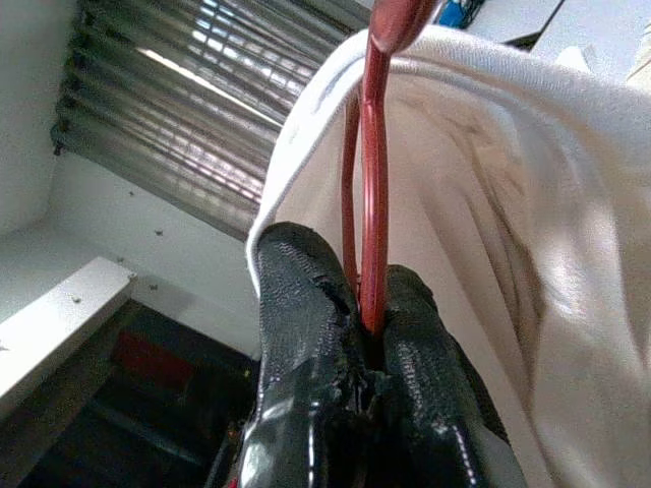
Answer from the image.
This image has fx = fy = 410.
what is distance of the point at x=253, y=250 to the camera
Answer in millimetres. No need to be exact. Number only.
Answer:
95
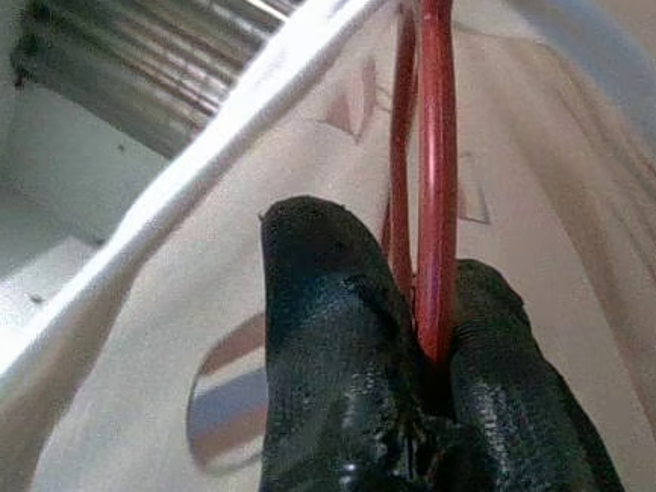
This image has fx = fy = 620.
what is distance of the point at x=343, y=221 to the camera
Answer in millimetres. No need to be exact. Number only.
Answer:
87
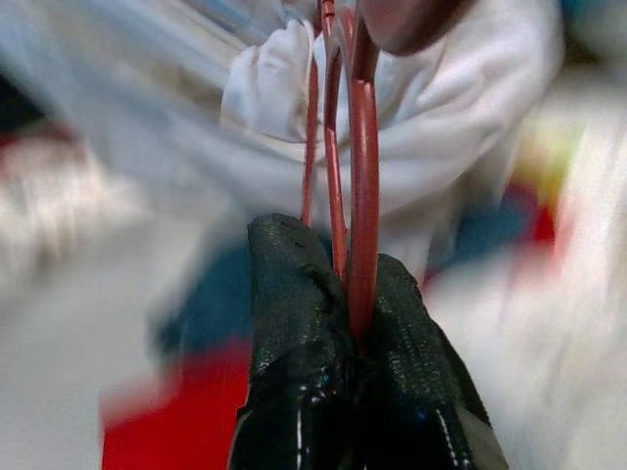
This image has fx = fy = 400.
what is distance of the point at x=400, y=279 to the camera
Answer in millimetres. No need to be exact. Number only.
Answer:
74
